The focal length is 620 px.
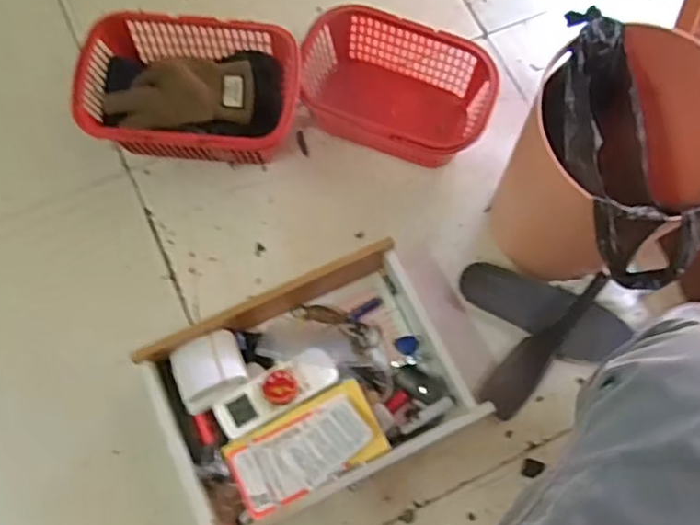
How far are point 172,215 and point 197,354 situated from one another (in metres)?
0.251

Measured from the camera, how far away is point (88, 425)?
884mm

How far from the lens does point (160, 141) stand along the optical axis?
86.0 cm

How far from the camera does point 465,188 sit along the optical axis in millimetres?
935

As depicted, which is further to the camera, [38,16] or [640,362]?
[38,16]

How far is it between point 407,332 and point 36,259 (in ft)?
1.832

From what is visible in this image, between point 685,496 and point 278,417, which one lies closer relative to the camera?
point 685,496

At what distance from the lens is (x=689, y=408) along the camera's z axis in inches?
13.04

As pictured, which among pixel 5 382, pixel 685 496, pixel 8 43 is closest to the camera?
pixel 685 496

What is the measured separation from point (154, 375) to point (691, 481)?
24.44 inches

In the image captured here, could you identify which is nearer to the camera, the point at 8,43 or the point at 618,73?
the point at 618,73

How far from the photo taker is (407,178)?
0.938 m

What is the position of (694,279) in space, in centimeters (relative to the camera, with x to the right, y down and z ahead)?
(47.5, 2.3, 83.8)

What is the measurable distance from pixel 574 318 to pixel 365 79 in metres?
0.495

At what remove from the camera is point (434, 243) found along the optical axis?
0.905m

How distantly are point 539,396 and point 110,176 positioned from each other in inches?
28.66

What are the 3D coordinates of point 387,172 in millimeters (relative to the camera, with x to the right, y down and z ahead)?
(58, -136, 941)

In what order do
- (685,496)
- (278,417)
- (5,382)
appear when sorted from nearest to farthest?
1. (685,496)
2. (278,417)
3. (5,382)

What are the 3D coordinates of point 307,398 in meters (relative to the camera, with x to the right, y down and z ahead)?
(-0.052, 0.169, 0.774)

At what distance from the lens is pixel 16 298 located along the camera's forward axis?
3.022 ft

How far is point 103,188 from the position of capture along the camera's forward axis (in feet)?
3.270

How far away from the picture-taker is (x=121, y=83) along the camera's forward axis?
0.930 meters

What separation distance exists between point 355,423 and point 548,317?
1.025 feet
